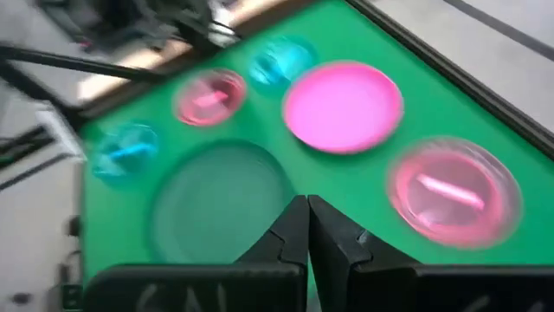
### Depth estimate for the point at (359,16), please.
0.628m

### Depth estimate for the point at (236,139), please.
0.535m

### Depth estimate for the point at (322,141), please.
0.480m

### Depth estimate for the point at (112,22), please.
2.404m

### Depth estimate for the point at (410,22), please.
1.621m

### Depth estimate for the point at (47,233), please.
0.548m

